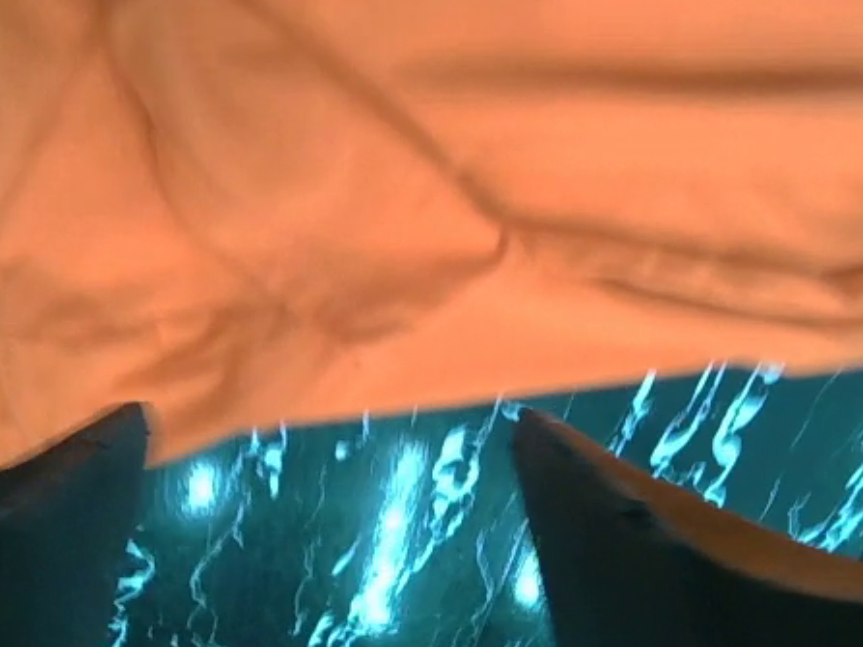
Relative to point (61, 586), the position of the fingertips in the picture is higher.
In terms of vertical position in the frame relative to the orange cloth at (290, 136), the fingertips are further down.
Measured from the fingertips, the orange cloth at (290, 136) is 0.12 meters away.
